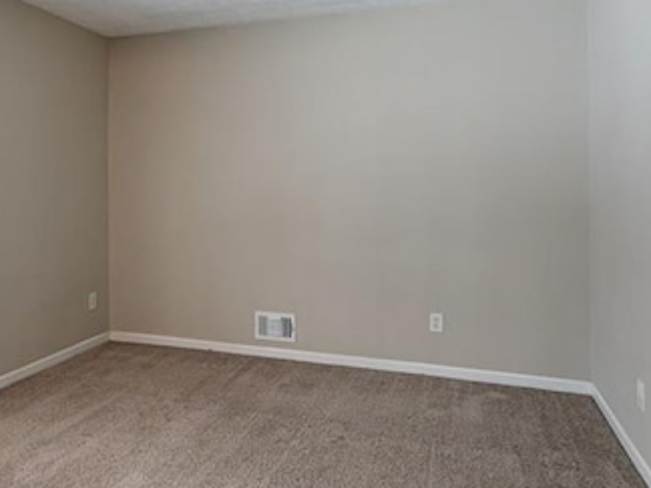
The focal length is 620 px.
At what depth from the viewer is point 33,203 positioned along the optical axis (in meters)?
3.84

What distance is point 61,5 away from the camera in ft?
12.2

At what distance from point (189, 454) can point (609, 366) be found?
2.27 m

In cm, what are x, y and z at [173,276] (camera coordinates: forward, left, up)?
(479, 121, -26)

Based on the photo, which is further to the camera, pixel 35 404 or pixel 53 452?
pixel 35 404

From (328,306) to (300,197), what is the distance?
801mm

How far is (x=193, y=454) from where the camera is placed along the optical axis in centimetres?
296

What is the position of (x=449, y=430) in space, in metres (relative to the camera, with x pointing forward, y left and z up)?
(3.47, -0.60, -0.95)

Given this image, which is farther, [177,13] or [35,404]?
[177,13]

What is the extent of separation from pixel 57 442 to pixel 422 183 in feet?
9.12

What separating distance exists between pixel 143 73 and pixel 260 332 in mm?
2233

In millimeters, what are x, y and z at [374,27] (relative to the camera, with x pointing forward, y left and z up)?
(4296, -323, 1507)

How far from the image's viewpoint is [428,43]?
4243 millimetres

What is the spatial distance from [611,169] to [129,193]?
328cm

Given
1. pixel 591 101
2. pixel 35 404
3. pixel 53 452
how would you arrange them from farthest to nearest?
1. pixel 591 101
2. pixel 35 404
3. pixel 53 452

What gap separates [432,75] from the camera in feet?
14.0

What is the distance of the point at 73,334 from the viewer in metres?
4.38

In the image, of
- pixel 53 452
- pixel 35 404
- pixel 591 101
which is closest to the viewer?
pixel 53 452

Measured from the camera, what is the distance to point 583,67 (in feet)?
13.4

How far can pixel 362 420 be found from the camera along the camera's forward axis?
11.6ft

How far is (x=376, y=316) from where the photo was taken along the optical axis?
4.49 m

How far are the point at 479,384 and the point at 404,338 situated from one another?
522 mm

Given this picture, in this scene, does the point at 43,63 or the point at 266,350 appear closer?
the point at 43,63
